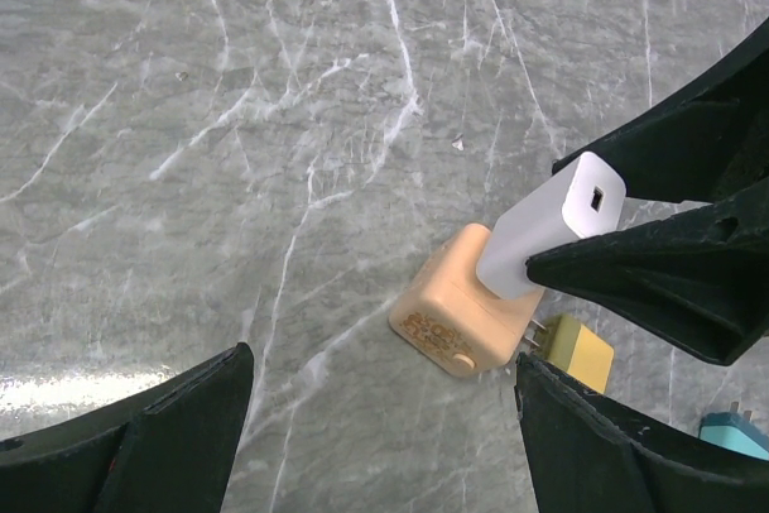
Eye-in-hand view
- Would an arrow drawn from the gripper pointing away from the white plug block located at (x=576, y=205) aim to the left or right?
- left
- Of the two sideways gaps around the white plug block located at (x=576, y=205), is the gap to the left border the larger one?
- yes
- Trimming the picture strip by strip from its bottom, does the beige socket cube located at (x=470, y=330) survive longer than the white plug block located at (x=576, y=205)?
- no
